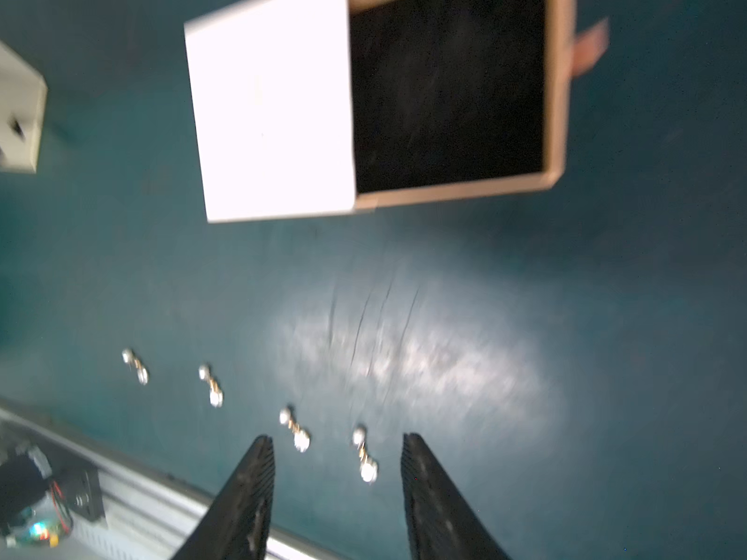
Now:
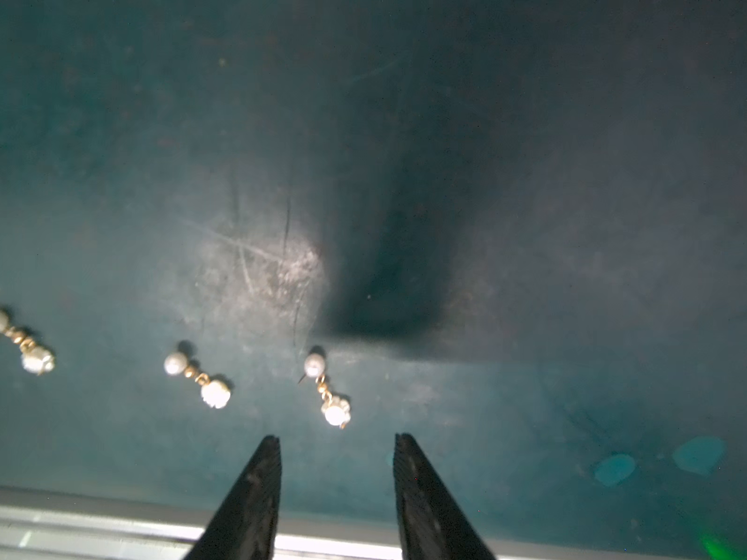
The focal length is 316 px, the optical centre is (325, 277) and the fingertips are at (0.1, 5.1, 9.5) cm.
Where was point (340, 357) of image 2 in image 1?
[375, 434]
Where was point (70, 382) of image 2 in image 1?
[227, 413]
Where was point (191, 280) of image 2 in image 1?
[302, 369]
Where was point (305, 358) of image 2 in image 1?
[354, 430]
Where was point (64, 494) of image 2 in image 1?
[187, 484]
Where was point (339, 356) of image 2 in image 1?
[375, 433]
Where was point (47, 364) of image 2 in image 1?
[220, 401]
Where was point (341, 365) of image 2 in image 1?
[375, 439]
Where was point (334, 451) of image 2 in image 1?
[365, 500]
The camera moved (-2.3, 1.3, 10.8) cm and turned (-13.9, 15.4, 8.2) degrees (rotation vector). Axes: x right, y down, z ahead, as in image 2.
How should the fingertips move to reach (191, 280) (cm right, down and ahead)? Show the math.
In image 1: (302, 369)
Lens distortion: small
Corrected for the turn = (302, 369) rotated by (13.9, -15.4, -8.2) degrees = (224, 301)
Parallax in x = 224 - 191 = 33 px
Pixels from centre = 224 - 325 = -101 px
Depth = (focal length · move right - pixels from centre · move ahead) / parallax = (316 · (-2.3) - (-101) · 10.8) / 33 = (-726.8 - (-1090.8)) / 33 = 364 / 33 = 11.0 cm
Right of the camera = (x - centre x) · depth / focal length = (191 - 325) · 11.0 / 316 = -4.7 cm
Down from the camera = (y - centre y) · depth / focal length = (280 - 277) · 11.0 / 316 = 0.1 cm
Offset = (right, down, depth) - fingertips = (-4.7, 0.1, 11.0) - (0.1, 5.1, 9.5) = (-4.8, -5.0, 1.5) cm
Is that point where the fingertips would close? no
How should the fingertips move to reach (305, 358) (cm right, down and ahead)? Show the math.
In image 1: (354, 430)
Lens distortion: small
Corrected for the turn = (354, 430) rotated by (13.9, -15.4, -8.2) degrees = (284, 345)
Parallax in x = 284 - 305 = -21 px
Pixels from centre = 284 - 325 = -41 px
Depth = (focal length · move right - pixels from centre · move ahead) / parallax = (316 · (-2.3) - (-41) · 10.8) / (-21) = (-726.8 - (-442.8)) / (-21) = -284 / (-21) = 13.5 cm
Right of the camera ≈ -0.9 cm
Down from the camera ≈ 3.2 cm
Offset = (right, down, depth) - fingertips = (-0.9, 3.2, 13.5) - (0.1, 5.1, 9.5) = (-1.0, -1.9, 4.0) cm
Is that point where the fingertips would close? no
